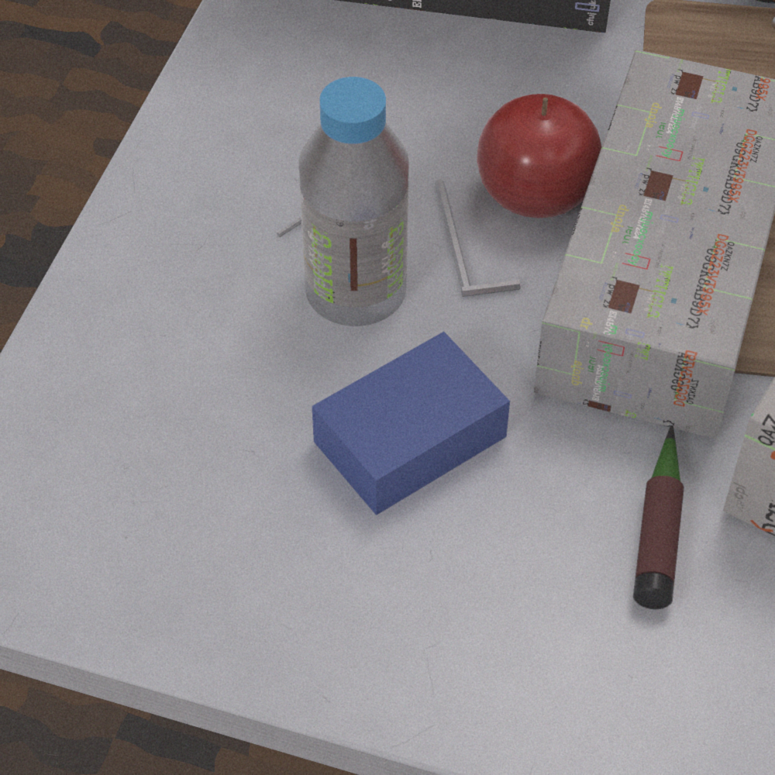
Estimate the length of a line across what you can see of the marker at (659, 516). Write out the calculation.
Actual size ≈ 1.7 cm
Edge pixels: (642, 515), (680, 519)
Apparent size = √((680 − 642)² + (519 − 515)²) = 38 px
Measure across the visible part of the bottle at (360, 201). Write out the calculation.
Actual size ≈ 5.0 cm
Edge pixels: (301, 201), (408, 201)
Apparent size = 408 − 301 = 107 px
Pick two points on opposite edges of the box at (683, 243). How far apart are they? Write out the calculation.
Actual size ≈ 8.9 cm
Edge pixels: (577, 217), (761, 263)
Apparent size = √((761 − 577)² + (263 − 217)²) = 190 px
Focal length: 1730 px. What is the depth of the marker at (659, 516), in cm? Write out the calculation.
Depth = focal length × actual size ÷ apparent size = 1730 × 1.7 ÷ 38 = 77.4 cm
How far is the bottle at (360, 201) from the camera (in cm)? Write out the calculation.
Depth = focal length × actual size ÷ apparent size = 1730 × 5.0 ÷ 107 = 80.8 cm
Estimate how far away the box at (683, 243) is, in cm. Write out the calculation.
Depth = focal length × actual size ÷ apparent size = 1730 × 8.9 ÷ 190 = 81.0 cm
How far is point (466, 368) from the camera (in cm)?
81.5
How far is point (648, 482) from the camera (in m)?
0.80
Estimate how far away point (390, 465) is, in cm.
78.1
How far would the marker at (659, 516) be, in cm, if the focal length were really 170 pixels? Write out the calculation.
Depth = focal length × actual size ÷ apparent size = 170 × 1.7 ÷ 38 = 7.6 cm
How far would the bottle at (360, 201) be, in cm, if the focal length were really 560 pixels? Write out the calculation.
Depth = focal length × actual size ÷ apparent size = 560 × 5.0 ÷ 107 = 26.2 cm
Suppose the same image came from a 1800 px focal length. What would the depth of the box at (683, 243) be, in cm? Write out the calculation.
Depth = focal length × actual size ÷ apparent size = 1800 × 8.9 ÷ 190 = 84.3 cm
